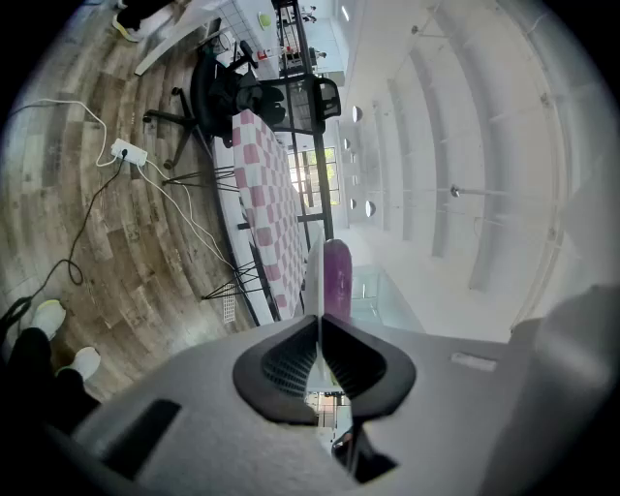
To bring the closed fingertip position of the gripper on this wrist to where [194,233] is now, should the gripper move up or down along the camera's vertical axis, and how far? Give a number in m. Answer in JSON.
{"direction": "up", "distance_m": 0.156}

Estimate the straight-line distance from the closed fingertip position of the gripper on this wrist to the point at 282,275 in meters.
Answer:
0.725

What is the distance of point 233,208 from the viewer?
1.441 metres

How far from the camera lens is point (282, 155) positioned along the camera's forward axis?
0.965m

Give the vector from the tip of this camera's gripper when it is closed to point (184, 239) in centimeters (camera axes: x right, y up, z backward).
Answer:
(-101.6, 10.4, -83.5)

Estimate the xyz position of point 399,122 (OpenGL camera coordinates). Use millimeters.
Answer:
(2874, 4078, -3541)

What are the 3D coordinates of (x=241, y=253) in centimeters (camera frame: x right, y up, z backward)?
(-79.0, -8.1, -155.0)

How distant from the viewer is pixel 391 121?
12.498ft

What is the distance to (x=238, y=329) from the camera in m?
1.429

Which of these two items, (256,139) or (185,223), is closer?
(256,139)

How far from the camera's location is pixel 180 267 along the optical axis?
0.890m

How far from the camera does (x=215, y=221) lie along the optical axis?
128.9cm

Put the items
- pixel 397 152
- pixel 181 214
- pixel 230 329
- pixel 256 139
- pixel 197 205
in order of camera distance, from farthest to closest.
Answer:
pixel 397 152 > pixel 230 329 > pixel 197 205 > pixel 181 214 > pixel 256 139

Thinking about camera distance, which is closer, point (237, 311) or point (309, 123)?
point (309, 123)

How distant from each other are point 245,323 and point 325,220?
59.69 inches

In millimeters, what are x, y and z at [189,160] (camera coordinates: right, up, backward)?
(-1067, 748, -944)

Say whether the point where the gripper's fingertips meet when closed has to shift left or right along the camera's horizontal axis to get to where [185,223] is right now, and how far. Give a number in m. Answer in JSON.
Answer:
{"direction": "left", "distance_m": 1.025}

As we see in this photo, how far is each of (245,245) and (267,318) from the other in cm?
115.7

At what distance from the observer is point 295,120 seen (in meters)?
0.925

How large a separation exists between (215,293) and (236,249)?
19.89 inches

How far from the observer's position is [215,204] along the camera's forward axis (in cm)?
128.9

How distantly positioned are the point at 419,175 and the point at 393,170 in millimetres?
1421

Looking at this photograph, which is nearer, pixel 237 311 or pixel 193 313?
pixel 193 313

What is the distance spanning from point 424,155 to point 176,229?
5.371 meters

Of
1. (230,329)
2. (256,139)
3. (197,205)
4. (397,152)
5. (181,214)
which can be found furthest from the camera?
(397,152)

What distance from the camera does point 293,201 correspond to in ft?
3.947

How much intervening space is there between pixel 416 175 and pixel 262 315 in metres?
5.389
